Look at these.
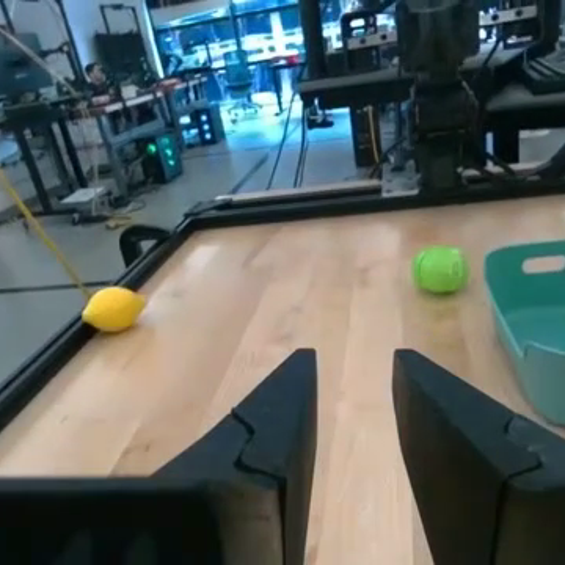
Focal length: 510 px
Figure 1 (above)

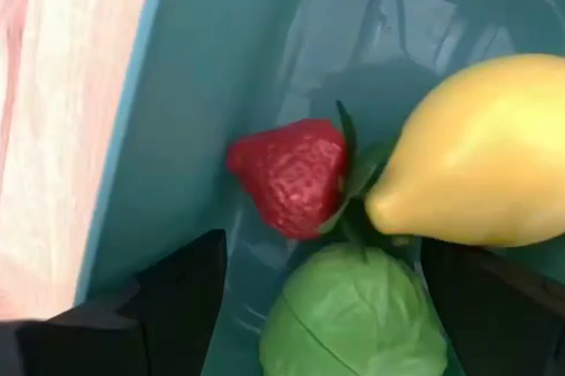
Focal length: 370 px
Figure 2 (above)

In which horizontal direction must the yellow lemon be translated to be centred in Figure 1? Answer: right
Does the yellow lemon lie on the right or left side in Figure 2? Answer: right
